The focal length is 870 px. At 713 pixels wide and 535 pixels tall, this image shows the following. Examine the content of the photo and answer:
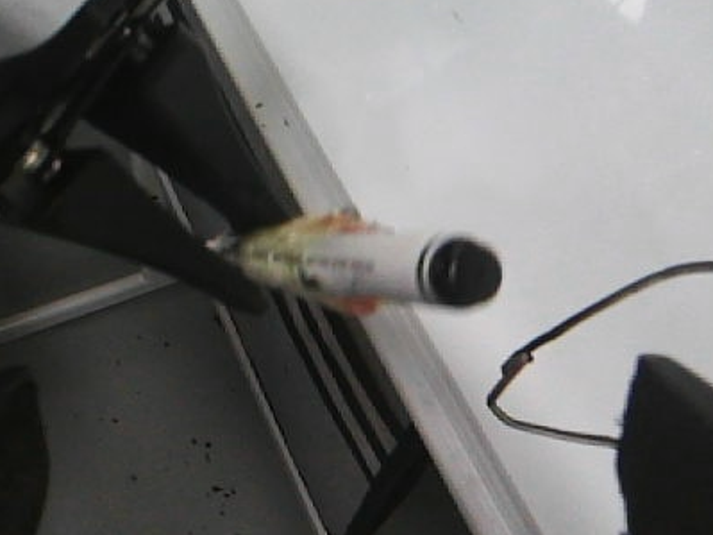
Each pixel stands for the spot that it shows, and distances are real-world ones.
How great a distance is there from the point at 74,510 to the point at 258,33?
923 mm

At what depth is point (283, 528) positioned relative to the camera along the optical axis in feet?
3.772

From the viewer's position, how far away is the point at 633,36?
26.0cm

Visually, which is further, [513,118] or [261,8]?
[261,8]

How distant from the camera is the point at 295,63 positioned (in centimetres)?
34.1

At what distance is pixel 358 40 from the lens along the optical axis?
0.322 m

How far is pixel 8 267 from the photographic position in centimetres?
125.8

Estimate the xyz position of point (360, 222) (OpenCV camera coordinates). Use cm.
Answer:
(0.1, -1.1, 20.9)

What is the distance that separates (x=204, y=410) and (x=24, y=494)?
1.125 metres

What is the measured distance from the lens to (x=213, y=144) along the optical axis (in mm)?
220

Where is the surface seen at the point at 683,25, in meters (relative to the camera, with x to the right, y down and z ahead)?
(0.095, -0.070, 0.251)

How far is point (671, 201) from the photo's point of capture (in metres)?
0.253

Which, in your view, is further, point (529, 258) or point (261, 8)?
point (261, 8)

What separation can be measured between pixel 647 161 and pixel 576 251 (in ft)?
0.112

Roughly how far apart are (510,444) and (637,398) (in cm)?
17.2

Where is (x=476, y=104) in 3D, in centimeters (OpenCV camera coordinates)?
(4.0, -5.5, 29.2)

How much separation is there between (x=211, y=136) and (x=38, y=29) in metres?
0.091

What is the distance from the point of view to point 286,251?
0.214 m

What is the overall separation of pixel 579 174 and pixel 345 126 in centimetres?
9.4

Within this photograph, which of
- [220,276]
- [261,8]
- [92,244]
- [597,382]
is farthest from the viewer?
[261,8]

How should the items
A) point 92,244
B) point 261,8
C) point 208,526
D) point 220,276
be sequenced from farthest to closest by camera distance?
point 208,526
point 261,8
point 220,276
point 92,244

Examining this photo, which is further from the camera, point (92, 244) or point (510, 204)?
point (510, 204)

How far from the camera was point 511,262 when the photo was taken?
0.927 ft
